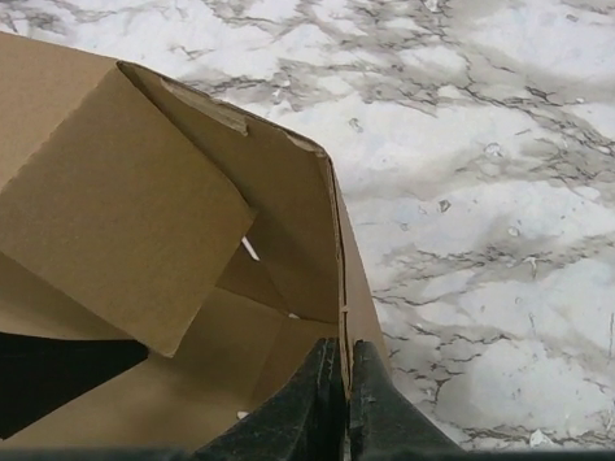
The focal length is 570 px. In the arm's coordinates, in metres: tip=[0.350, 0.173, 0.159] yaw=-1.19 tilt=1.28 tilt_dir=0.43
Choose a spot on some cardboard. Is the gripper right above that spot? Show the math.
Cardboard: pixel (65, 186)
Going straight down, the gripper lands at: (409, 432)
Error right in the image ≈ -0.066 m
Error up in the image ≈ 0.036 m
Image right, in the arm's axes = (cos(yaw), sin(yaw)) = (cos(-1.19), sin(-1.19)) = (0.372, -0.928)
Image up, in the arm's axes = (-sin(yaw), cos(yaw)) = (0.928, 0.372)
Move = error right × image right + error up × image up = -0.066 × (0.372, -0.928) + 0.036 × (0.928, 0.372) = (0.009, 0.075) m
Target = tip + move = (0.350, 0.173) + (0.009, 0.075) = (0.359, 0.248) m
Length of the move = √(0.009² + 0.075²) = 0.076 m
Lined up (within 0.02 m)? 0.076 ≥ 0.02, so no
